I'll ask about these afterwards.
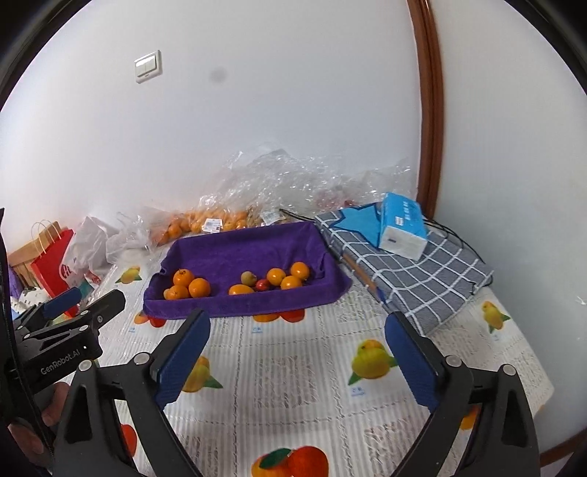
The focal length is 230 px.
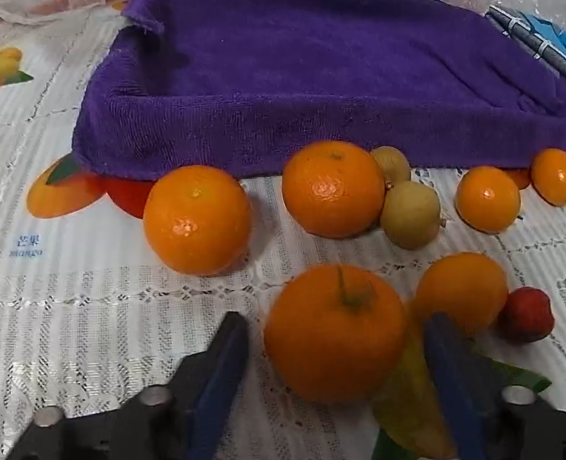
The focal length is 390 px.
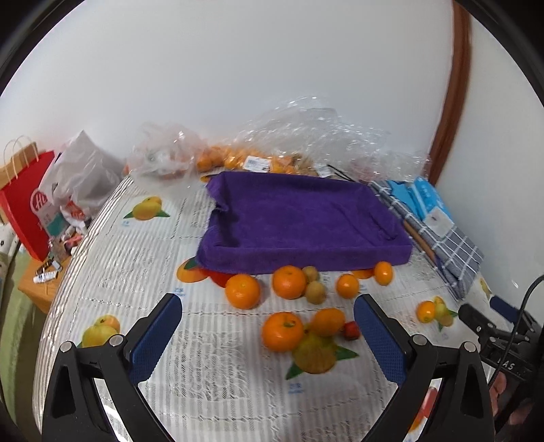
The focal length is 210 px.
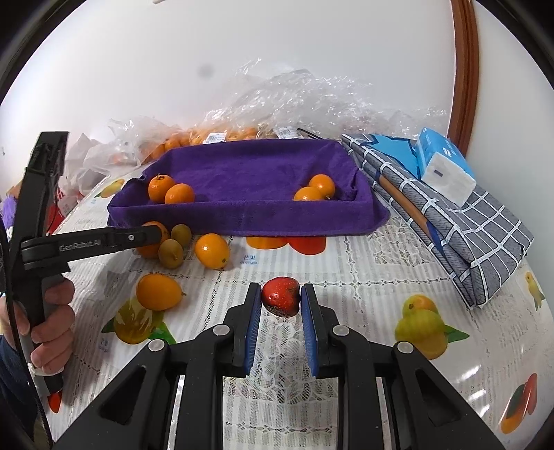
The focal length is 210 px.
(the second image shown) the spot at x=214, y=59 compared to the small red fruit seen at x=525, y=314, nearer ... The small red fruit seen at x=525, y=314.
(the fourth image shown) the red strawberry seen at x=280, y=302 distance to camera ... 10.9 centimetres.
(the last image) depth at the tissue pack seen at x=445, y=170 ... 22.8 centimetres.
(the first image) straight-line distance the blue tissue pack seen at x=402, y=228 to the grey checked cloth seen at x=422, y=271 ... 9.1 centimetres.
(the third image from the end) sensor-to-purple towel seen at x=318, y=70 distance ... 24.2 centimetres.
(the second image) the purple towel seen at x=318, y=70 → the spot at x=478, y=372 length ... 21.8 centimetres.
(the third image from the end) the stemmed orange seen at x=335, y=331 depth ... 9.6 centimetres.
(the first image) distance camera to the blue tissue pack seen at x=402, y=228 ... 37.8 centimetres.
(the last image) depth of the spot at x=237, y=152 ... 36.6 centimetres.
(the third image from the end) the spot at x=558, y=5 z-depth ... 44.1 centimetres.
